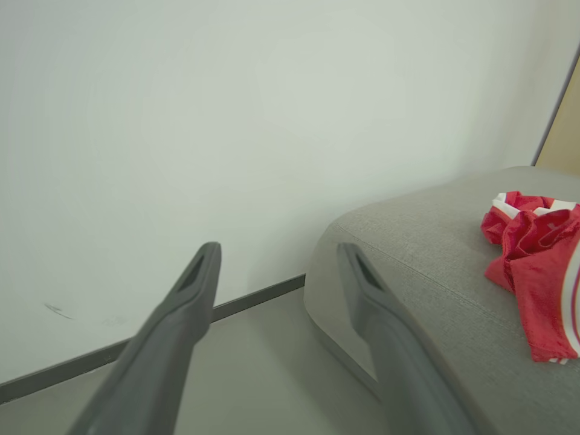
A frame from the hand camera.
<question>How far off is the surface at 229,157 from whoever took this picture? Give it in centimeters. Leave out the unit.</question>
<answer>61.6</answer>
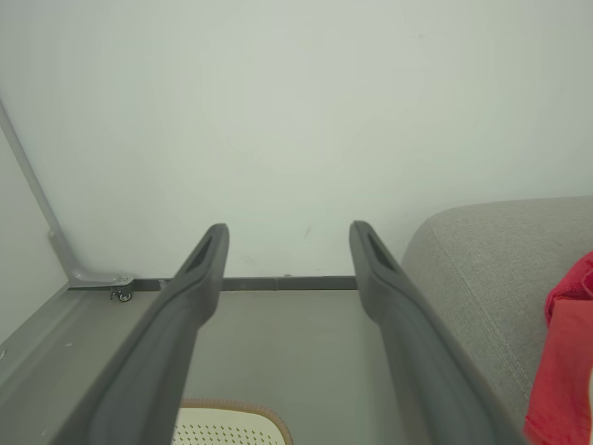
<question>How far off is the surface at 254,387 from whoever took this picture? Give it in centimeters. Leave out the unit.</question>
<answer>64.4</answer>
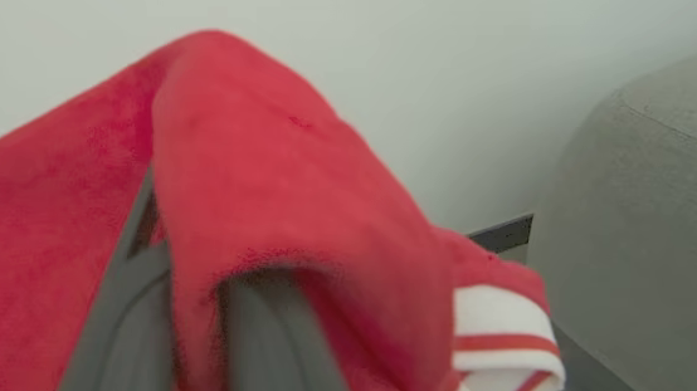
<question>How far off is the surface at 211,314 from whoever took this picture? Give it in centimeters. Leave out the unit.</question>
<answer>7.1</answer>
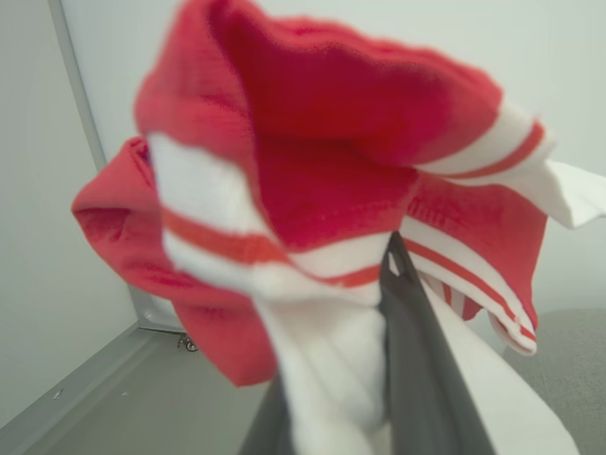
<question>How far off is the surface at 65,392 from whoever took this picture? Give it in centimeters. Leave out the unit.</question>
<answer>91.0</answer>
